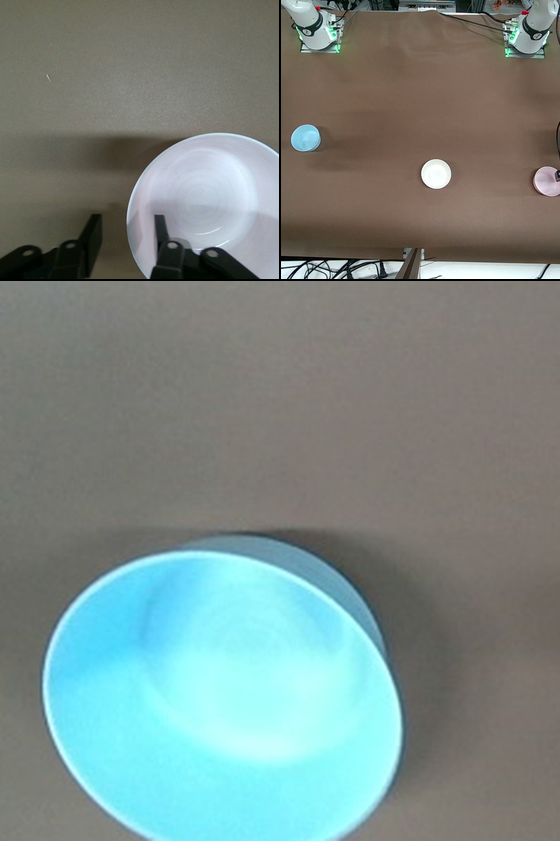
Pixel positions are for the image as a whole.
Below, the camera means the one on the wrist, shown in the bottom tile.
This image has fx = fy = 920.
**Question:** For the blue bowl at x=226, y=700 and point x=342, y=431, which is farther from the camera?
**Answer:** The blue bowl at x=226, y=700.

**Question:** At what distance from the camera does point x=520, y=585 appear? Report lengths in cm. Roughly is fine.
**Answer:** 31 cm.

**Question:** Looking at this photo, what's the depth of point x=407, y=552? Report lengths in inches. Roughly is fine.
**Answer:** 13 in.

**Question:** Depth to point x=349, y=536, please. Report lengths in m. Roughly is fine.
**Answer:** 0.32 m.

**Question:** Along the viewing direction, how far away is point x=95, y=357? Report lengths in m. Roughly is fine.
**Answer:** 0.32 m.

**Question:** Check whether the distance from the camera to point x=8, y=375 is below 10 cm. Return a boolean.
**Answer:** False

